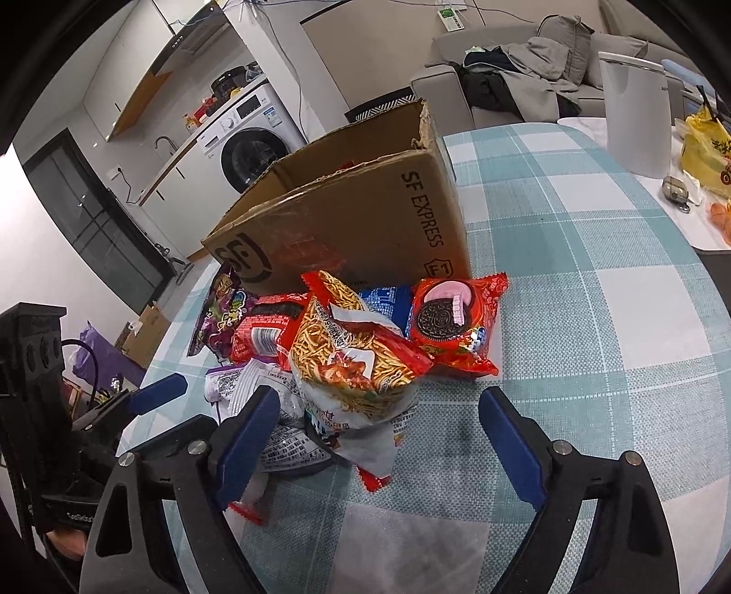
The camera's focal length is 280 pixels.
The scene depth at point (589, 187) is 21.6 cm.
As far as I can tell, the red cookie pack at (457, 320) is 15.7 cm from the camera.
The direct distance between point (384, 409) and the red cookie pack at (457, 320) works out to 7.3 cm.
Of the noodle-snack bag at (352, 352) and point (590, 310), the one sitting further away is point (590, 310).
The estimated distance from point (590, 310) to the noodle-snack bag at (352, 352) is 15.9 cm.
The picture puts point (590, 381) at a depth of 12.7 cm.
